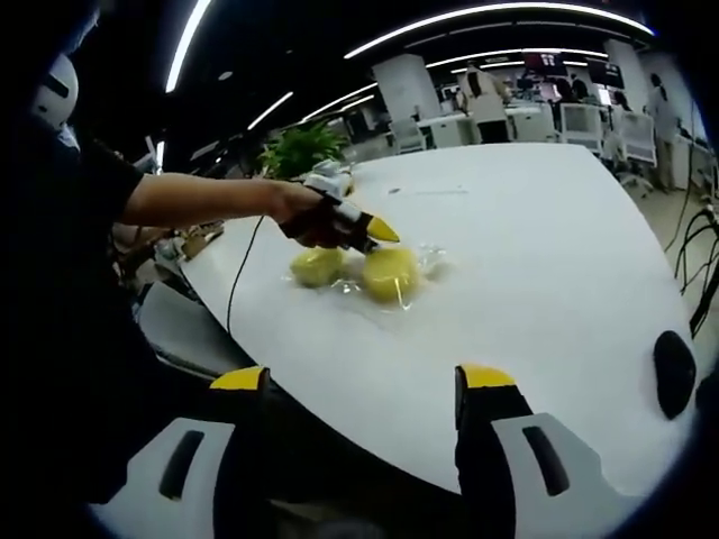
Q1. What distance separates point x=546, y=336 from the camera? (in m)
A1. Around 0.186 m

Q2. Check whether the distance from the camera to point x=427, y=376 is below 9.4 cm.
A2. No

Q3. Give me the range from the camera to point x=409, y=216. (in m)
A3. Around 0.530 m

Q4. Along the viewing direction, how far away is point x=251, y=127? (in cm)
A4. Around 426.2 cm

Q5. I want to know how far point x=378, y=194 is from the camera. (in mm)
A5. Around 741 mm

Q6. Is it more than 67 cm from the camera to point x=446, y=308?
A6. No

